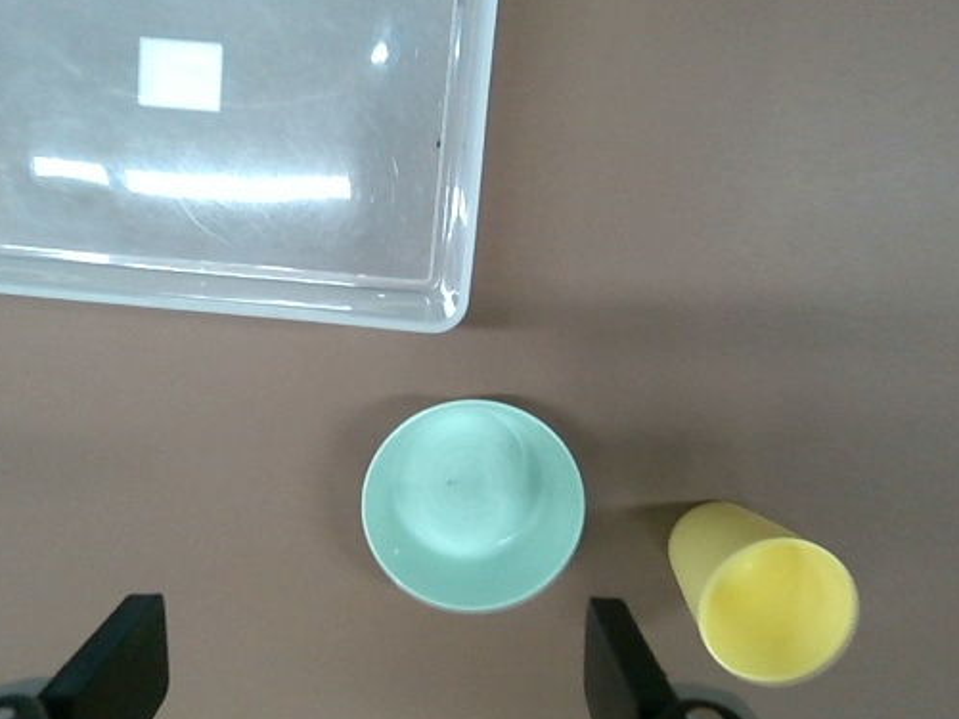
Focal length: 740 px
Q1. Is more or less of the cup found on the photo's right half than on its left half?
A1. more

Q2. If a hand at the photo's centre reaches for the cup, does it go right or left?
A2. right

